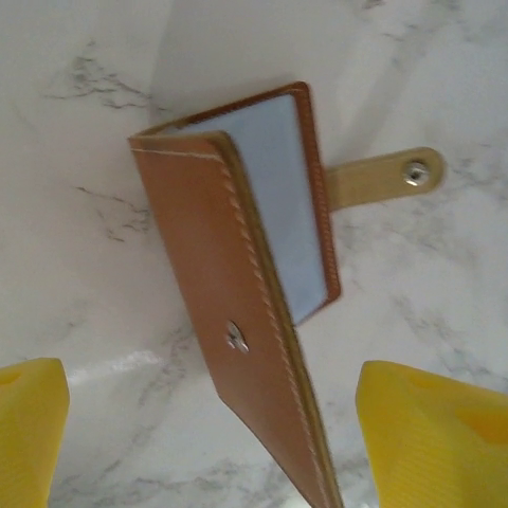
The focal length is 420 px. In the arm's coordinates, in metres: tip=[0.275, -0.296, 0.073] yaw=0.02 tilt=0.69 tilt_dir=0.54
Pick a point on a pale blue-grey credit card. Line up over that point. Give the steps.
Pale blue-grey credit card: at (289, 201)
Going straight down, the gripper lands at: (109, 308)
Offset right in the picture ≈ 0.074 m
Offset up in the picture ≈ 0.036 m
Picture right, in the arm's axes = (cos(yaw), sin(yaw)) = (cos(0.02), sin(0.02)) = (1.000, 0.020)
Picture up, in the arm's axes = (-sin(yaw), cos(yaw)) = (-0.020, 1.000)
Move = offset right × picture right + offset up × picture up = 0.074 × (1.000, 0.020) + 0.036 × (-0.020, 1.000) = (0.073, 0.037) m
Goal = tip + move = (0.275, -0.296) + (0.073, 0.037) = (0.348, -0.259) m
Distance to move = √(0.073² + 0.037²) = 0.082 m
Lined up already (within 0.02 m)? 0.082 ≥ 0.02, so no
